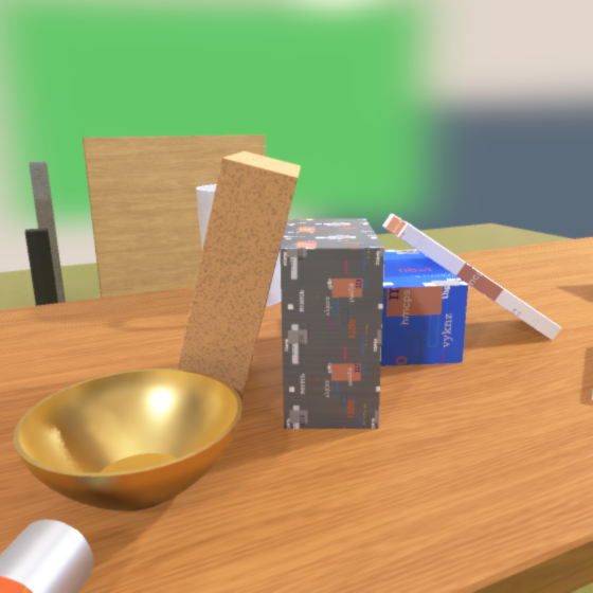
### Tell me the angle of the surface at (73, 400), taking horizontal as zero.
69°

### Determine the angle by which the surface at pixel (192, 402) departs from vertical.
34°

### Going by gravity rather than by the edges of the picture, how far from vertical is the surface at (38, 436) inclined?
28°

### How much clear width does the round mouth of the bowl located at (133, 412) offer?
10.7 centimeters

